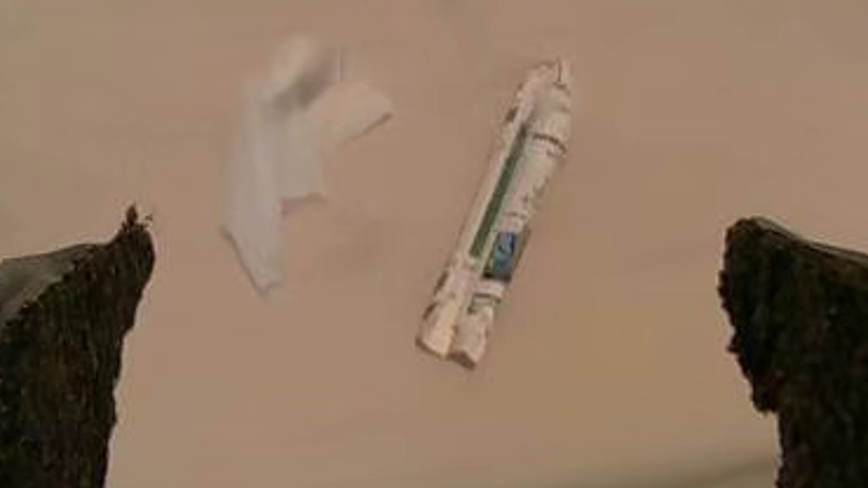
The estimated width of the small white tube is 2.5 centimetres.
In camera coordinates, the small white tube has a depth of 39.6 centimetres.
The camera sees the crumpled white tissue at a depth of 43.2 centimetres.
